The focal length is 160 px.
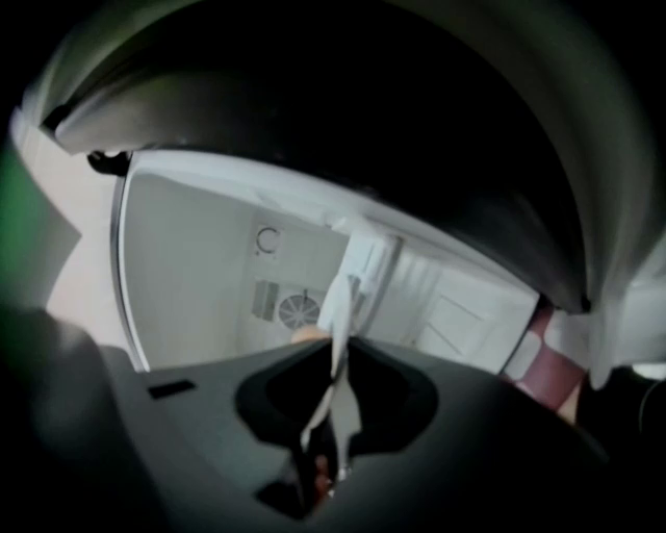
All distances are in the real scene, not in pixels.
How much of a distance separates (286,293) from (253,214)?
152 millimetres

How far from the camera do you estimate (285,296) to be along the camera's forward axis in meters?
0.285

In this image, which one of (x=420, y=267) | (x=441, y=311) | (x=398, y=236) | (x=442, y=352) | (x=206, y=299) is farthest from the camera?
(x=420, y=267)

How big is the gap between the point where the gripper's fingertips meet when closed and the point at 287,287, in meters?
0.195

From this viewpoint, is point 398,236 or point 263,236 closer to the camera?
point 398,236

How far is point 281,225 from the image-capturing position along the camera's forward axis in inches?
10.08

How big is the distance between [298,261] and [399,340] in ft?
0.910

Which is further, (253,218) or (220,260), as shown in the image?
(253,218)

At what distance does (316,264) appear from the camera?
27.7cm

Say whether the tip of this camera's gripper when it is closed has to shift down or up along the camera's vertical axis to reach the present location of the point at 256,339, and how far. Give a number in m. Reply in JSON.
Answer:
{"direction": "down", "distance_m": 0.115}

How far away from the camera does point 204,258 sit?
0.161 meters

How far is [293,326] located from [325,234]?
188 millimetres

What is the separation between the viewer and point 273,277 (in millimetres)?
277

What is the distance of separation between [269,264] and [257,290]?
0.059 m

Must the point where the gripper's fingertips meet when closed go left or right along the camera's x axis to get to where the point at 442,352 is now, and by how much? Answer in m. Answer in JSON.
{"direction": "right", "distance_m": 0.184}

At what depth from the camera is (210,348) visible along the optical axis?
0.658 feet

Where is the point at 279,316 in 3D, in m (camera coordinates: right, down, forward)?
(-0.113, 0.106, 0.293)

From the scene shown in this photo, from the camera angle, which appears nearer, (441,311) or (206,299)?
(206,299)

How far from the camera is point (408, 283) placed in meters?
0.299

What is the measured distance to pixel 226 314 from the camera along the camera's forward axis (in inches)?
9.39

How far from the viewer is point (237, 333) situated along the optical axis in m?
0.295

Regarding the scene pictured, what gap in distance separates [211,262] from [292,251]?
0.130 meters

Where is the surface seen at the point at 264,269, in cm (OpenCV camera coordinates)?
(-13.1, 1.0, 27.3)

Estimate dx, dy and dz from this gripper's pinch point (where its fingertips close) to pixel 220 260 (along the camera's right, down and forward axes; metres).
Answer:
(-0.158, -0.057, 0.087)

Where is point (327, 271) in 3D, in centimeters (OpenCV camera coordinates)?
(-1.6, 1.3, 28.0)

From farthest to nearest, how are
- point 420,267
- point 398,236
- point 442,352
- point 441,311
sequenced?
point 420,267 > point 441,311 > point 442,352 > point 398,236

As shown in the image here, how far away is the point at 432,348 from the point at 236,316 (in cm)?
38.0
